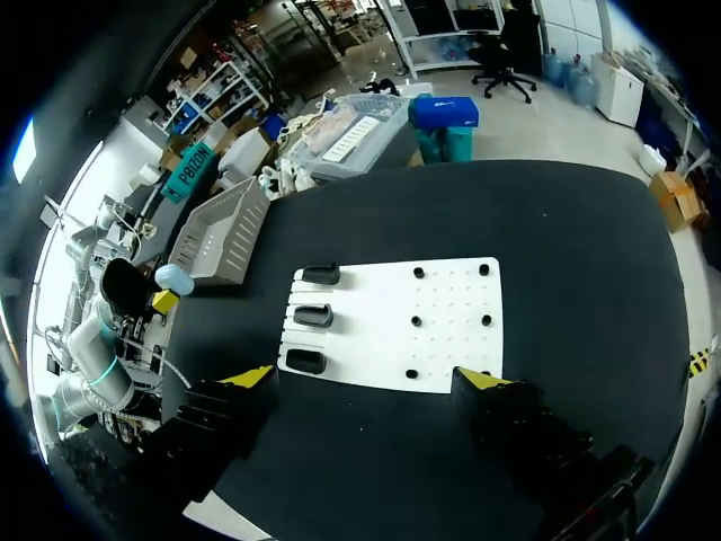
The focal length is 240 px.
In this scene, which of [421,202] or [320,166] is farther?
[320,166]

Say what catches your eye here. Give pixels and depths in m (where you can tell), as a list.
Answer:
- board (451, 327): 0.252 m
- grey slatted basket (220, 237)

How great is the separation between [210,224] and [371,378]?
27.35 inches

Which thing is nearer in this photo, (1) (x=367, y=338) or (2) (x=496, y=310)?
(2) (x=496, y=310)

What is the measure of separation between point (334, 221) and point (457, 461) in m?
0.398

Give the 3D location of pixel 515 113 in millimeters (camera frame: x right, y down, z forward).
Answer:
(1214, -1375, 1264)

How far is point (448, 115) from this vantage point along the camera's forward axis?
0.919 metres

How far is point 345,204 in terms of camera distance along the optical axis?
15.86 inches

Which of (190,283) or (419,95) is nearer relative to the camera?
(190,283)

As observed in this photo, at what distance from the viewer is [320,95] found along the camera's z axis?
2744 mm

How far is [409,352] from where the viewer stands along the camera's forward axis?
0.260 meters

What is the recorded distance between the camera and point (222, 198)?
525mm

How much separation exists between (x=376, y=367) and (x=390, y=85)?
1304mm

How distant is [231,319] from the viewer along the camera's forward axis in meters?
0.416

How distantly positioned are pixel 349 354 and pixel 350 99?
2.744 feet

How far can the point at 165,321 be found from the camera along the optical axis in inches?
83.16

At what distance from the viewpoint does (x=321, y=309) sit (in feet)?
0.960

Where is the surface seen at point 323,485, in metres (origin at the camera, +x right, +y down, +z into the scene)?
(-0.057, 0.277, 0.234)
